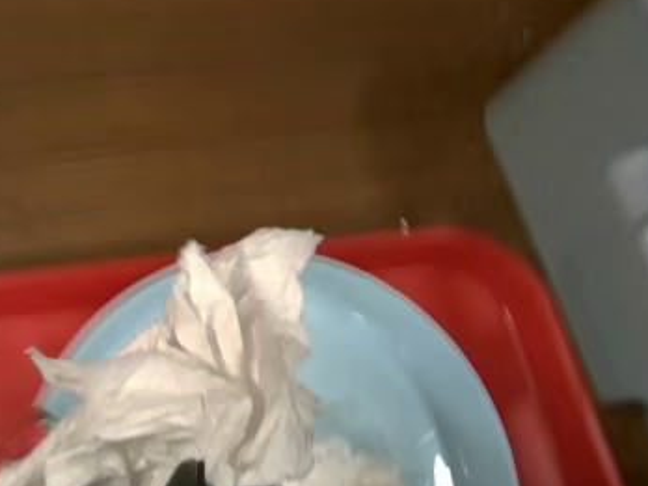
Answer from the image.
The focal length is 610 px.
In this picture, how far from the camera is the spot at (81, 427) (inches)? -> 4.2
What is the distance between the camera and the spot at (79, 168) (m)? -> 0.261
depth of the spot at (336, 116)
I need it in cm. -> 31.5
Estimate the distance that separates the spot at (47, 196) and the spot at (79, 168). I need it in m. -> 0.020
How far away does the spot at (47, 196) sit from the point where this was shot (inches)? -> 9.9
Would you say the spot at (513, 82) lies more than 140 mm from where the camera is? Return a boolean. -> True
